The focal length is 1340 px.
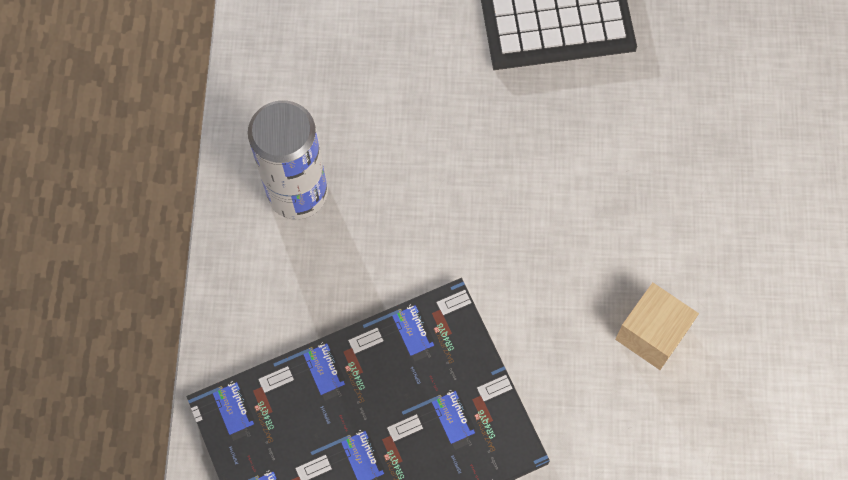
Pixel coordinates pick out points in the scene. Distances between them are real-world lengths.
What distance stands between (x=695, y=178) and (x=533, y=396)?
242 mm

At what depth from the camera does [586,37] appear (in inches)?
47.03

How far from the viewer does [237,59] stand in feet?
3.97

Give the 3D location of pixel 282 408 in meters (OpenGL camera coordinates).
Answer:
(-0.114, -0.136, -1.084)

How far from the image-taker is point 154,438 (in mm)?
1977

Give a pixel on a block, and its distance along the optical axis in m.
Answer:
(656, 326), 1.076 m

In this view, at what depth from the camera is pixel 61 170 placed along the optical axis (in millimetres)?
2122

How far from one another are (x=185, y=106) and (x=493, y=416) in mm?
1217

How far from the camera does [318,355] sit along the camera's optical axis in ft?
3.60

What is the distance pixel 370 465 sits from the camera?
1068 mm

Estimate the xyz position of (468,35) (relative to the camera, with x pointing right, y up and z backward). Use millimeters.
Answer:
(40, 186, -1215)

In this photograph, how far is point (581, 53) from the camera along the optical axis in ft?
3.92

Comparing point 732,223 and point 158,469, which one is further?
point 158,469

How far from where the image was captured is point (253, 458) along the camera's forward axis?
42.14 inches

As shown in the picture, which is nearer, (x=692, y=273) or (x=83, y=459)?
(x=692, y=273)

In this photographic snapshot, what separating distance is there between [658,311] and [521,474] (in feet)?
0.56

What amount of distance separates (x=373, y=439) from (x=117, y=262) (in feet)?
3.58
